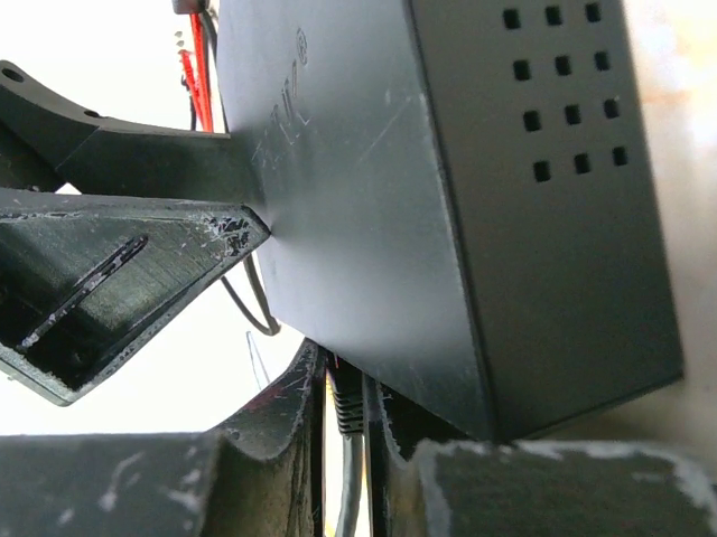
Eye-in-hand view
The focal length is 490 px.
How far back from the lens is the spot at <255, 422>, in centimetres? 7.9 centimetres
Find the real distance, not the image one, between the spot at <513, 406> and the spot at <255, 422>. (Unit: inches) 1.8 inches
